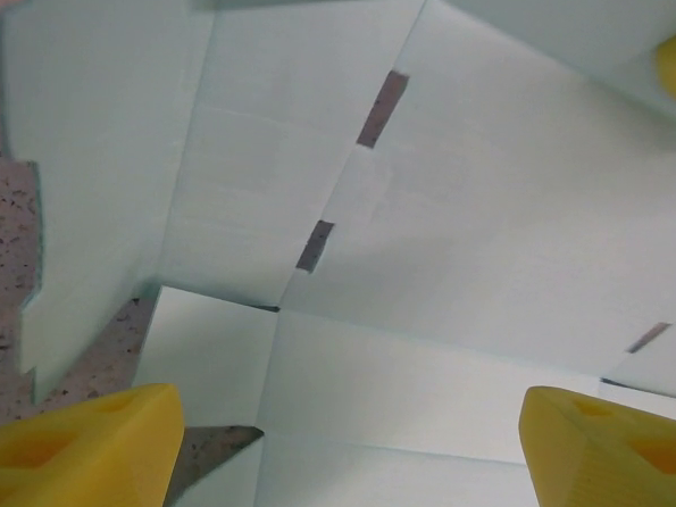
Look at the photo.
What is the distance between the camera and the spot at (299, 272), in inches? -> 5.5 in
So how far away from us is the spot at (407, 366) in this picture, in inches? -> 6.3 in
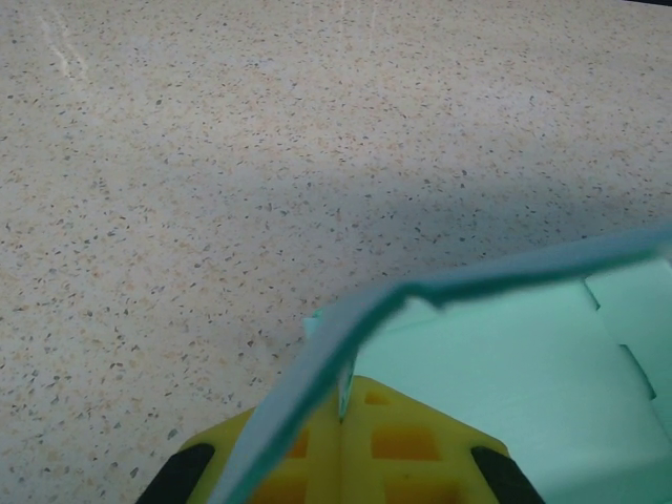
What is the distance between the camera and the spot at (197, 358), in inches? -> 7.4 in
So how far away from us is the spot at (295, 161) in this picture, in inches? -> 10.1 in
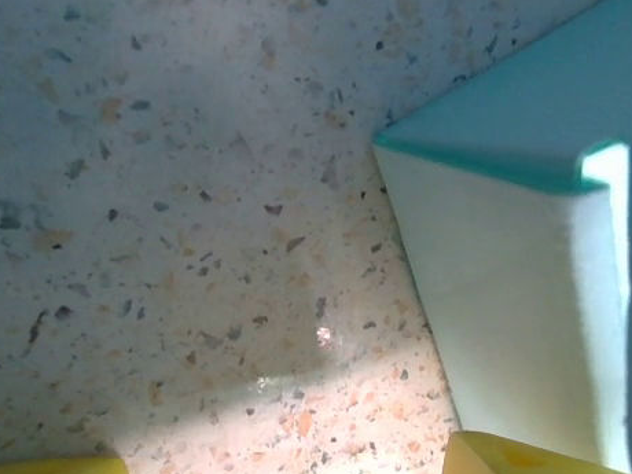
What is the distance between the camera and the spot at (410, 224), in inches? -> 3.8 in
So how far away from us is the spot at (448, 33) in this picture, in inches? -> 3.8 in
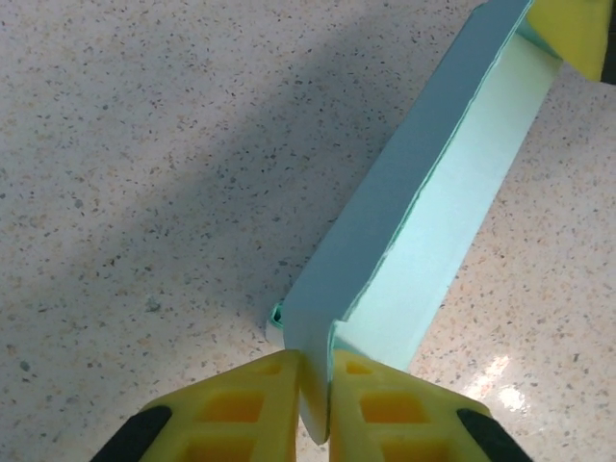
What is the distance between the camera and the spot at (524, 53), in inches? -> 6.1 in
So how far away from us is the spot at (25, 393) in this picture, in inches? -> 7.0 in
